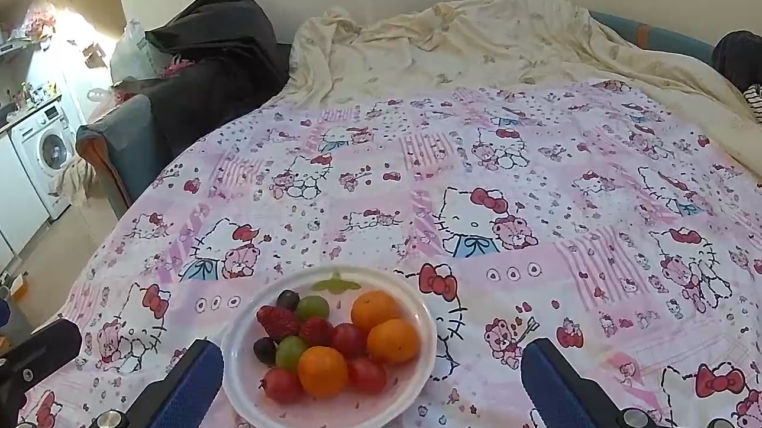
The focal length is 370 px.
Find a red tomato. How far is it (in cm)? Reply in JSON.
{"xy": [364, 372], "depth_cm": 28.8}
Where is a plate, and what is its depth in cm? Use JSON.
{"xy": [351, 415], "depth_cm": 27.6}
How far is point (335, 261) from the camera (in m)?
0.414
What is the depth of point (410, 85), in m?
0.949
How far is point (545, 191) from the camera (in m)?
0.450
